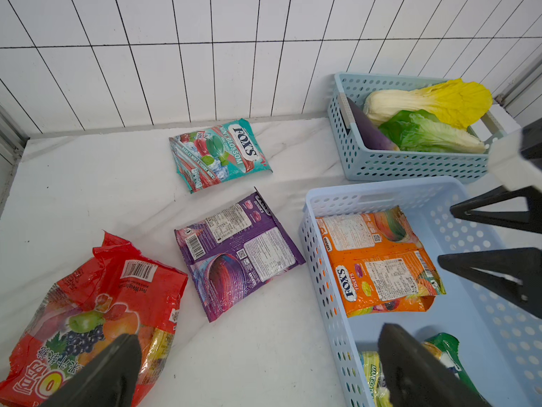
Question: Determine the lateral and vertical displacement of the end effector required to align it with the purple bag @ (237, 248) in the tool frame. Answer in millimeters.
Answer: 11 mm left, then 117 mm down.

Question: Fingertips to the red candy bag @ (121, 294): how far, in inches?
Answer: ~9 in.

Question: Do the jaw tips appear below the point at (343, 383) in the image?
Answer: No.

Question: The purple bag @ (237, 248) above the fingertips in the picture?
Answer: Yes.

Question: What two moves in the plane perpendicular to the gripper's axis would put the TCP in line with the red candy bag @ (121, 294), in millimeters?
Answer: 142 mm left, then 120 mm down.

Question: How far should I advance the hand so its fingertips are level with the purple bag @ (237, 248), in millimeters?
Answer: ~217 mm.

